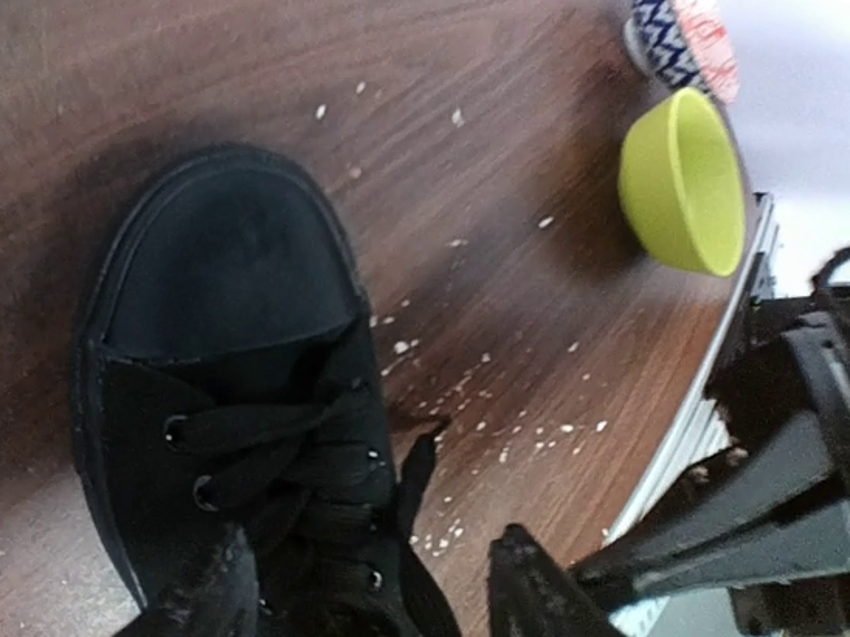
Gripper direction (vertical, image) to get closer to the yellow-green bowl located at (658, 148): up.
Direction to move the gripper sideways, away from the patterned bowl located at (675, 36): left.
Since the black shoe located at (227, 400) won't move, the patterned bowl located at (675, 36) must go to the left in the image to meet it.
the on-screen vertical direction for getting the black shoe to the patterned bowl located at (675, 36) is up
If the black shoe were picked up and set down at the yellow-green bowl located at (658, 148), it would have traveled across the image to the right.
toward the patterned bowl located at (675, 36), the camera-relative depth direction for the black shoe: farther
